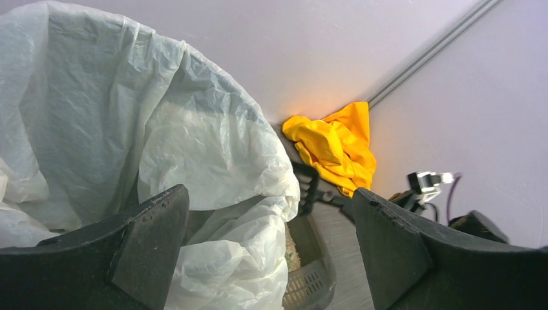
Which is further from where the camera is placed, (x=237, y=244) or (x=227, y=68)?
(x=227, y=68)

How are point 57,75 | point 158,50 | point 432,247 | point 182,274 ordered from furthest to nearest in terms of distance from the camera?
point 158,50 → point 57,75 → point 182,274 → point 432,247

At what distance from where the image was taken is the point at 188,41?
1.807ft

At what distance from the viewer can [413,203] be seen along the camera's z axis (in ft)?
1.495

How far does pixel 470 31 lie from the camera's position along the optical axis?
0.788m

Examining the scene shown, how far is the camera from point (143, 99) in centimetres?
27.1

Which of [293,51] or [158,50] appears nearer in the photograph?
[158,50]

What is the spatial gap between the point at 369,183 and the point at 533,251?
88.6 centimetres

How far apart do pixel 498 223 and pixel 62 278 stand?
0.902m

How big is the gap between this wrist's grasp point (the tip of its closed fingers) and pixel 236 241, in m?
0.057

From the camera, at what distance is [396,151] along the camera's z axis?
0.903 m

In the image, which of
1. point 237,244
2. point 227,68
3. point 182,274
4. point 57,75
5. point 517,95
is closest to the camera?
point 182,274

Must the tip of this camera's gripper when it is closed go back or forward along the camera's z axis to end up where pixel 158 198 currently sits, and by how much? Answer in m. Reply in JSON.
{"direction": "back", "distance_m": 0.033}

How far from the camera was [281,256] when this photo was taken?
0.207m

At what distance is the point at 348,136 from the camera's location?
93.7cm

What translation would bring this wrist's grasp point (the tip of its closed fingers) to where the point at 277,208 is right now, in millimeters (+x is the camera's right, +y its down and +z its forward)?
(5, 23, 68)

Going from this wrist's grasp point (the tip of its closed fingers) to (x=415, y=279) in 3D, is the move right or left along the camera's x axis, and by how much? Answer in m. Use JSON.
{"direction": "right", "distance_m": 0.044}

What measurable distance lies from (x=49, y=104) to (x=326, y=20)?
576 mm

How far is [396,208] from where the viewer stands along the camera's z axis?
0.341 feet

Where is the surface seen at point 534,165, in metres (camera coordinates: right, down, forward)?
(0.626, 0.021, 0.664)

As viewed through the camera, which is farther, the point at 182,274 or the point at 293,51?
the point at 293,51

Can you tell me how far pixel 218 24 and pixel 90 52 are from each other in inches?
14.65

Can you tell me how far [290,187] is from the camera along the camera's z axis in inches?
9.43

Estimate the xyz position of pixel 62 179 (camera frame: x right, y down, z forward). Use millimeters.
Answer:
(-216, 23, 282)

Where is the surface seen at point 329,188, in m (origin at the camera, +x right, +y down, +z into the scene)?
(0.166, 0.095, 0.831)

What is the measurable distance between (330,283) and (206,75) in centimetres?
40.1

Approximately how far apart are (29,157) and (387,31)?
0.800 meters
